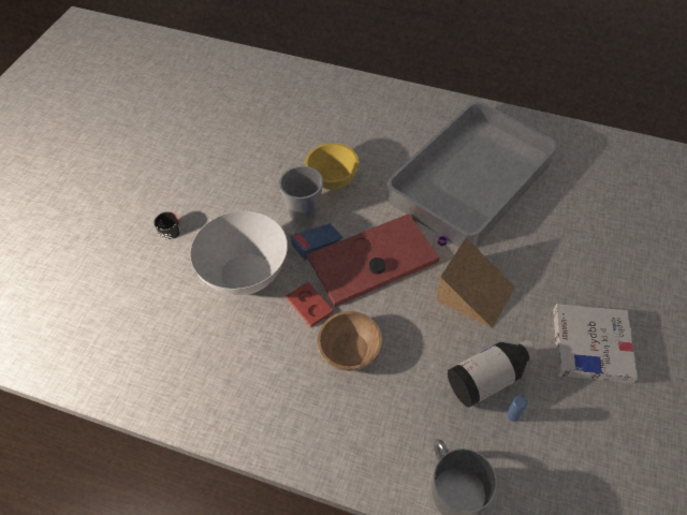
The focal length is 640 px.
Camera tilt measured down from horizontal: 55°
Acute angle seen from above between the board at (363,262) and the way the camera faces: 66°
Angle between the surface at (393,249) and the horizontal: 0°
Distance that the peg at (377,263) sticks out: 1 cm
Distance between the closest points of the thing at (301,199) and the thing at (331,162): 2 cm
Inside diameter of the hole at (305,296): 2 cm
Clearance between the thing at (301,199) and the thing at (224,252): 5 cm
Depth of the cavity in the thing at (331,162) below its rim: 5 cm
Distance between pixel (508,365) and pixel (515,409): 6 cm
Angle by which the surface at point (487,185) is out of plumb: 90°
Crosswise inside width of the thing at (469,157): 19 cm
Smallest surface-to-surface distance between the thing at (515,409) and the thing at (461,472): 10 cm
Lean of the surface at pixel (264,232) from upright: 26°
